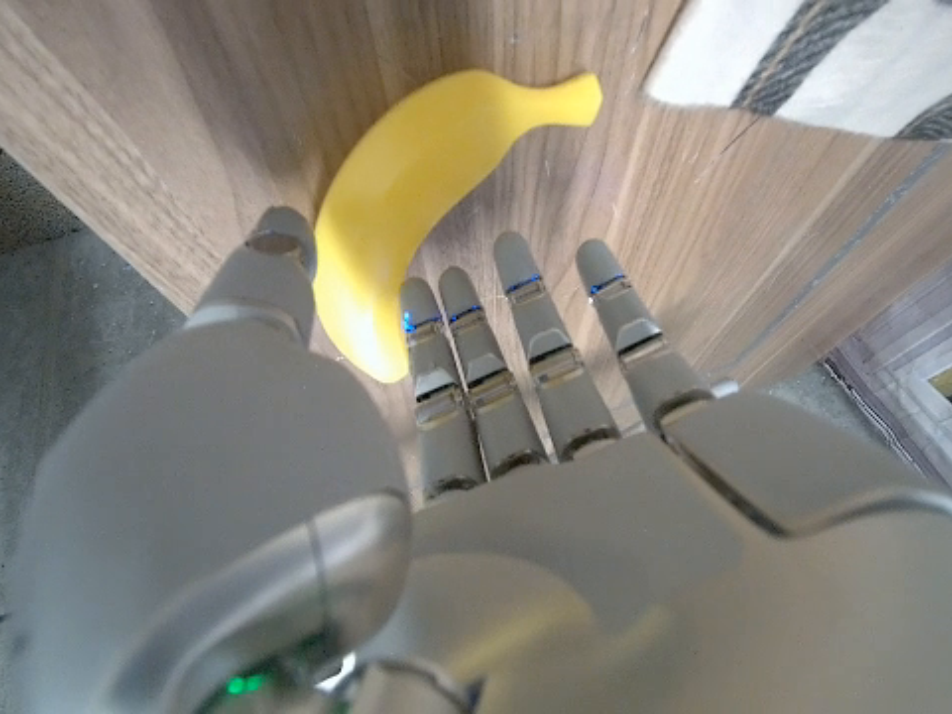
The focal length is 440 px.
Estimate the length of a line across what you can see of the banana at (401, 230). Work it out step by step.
Physical size: about 11.1 cm
Opposite edges: (328, 330), (511, 83)
Apparent size = sqrt((511 - 328)^2 + (330 - 83)^2) = 307 px
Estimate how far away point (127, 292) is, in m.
1.000
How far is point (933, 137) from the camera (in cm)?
27.5
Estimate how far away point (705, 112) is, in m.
0.201
